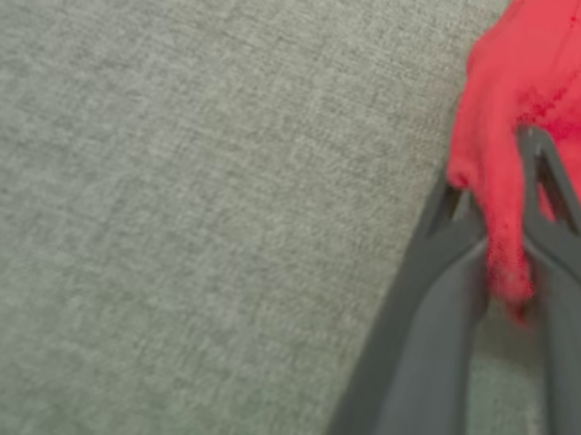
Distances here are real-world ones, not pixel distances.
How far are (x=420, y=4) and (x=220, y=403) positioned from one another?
0.09 metres

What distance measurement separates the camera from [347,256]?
112 mm

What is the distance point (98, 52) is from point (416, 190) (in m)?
0.07

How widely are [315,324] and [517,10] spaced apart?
0.08m

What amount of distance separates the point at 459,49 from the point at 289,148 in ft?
0.15

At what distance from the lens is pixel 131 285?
109 mm

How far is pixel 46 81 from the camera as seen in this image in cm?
12.2

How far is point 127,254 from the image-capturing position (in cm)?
11.1

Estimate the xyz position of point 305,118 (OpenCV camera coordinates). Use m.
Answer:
(0.003, -0.019, 0.121)

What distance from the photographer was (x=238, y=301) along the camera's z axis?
0.357ft

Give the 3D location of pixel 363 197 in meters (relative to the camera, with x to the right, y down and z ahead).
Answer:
(0.013, -0.004, 0.115)

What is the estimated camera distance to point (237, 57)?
12.5cm

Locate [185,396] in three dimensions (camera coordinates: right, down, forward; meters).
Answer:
(-0.014, 0.026, 0.104)

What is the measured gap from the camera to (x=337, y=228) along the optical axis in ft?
0.37

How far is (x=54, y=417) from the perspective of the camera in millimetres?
103

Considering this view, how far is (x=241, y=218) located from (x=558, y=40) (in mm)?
79

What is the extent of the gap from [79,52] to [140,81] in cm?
1.2

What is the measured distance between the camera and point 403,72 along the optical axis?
12.6 centimetres
